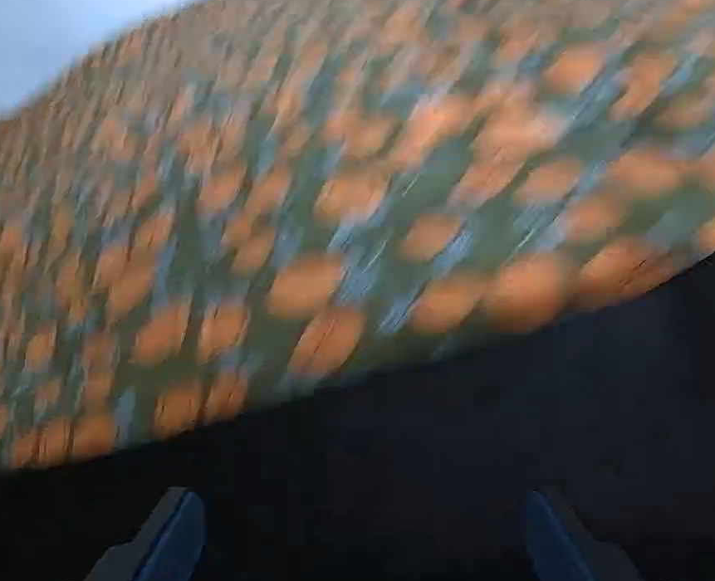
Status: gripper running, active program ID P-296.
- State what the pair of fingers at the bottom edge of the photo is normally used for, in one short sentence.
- They are normally used for gripping and holding objects.
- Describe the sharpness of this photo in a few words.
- Blurry, with strong motion blur
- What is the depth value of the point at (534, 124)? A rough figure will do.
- 11 inches
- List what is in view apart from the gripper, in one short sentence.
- There is a green surface patterned with orange and blue spots, a dark area below it, and a pale patch in the upper left corner.
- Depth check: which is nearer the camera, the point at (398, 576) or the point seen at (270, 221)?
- The point at (398, 576)
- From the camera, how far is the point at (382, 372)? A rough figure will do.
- 8 inches
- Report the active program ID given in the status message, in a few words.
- P-296
